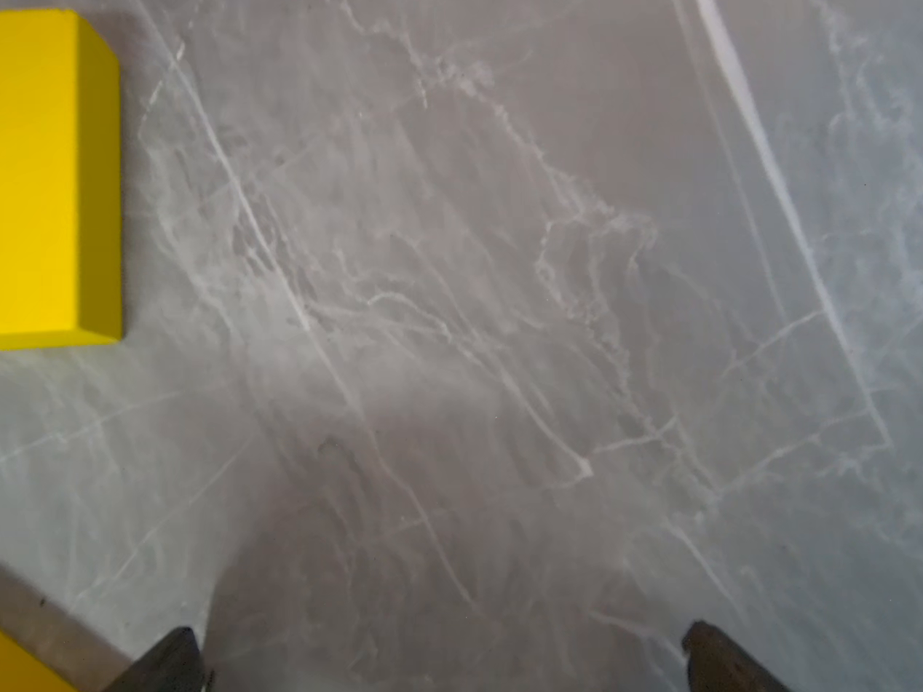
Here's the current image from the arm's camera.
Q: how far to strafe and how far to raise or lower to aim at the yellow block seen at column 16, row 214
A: left by 3.3 in, up by 2.8 in
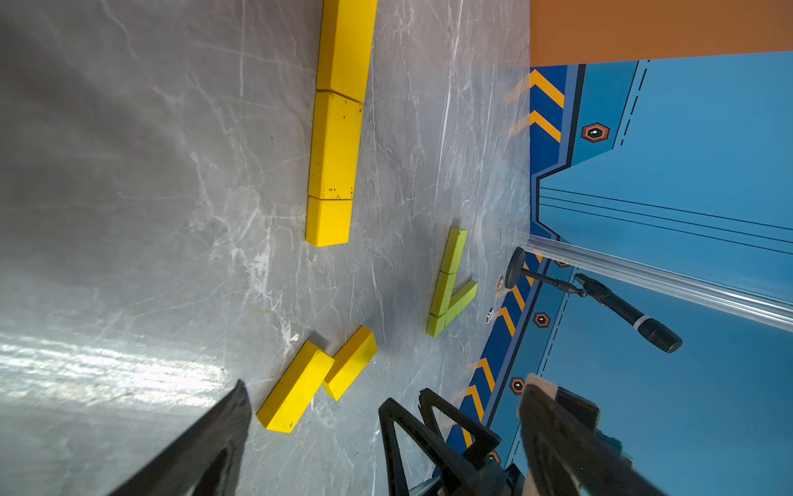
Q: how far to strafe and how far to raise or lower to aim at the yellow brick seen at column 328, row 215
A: left by 1.6 in, up by 0.8 in
